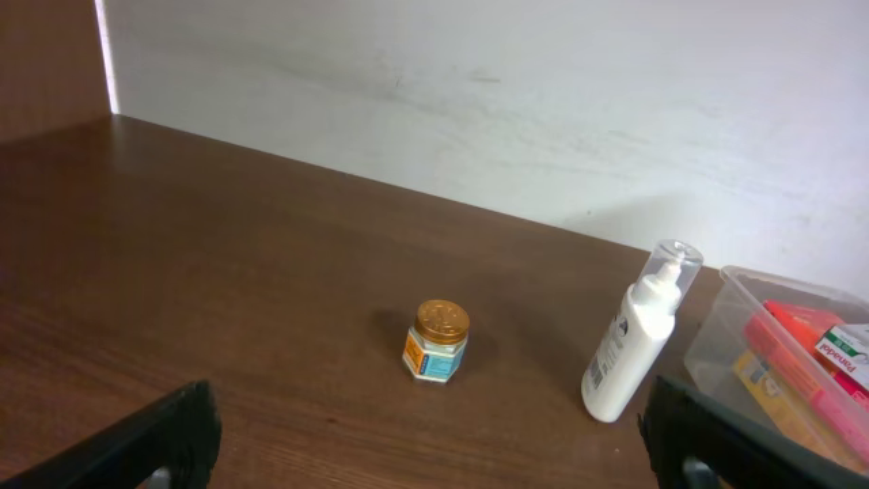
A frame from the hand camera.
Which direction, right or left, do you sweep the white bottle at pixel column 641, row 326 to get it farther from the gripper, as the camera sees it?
right

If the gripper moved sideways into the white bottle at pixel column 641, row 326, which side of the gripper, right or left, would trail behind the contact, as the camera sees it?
left

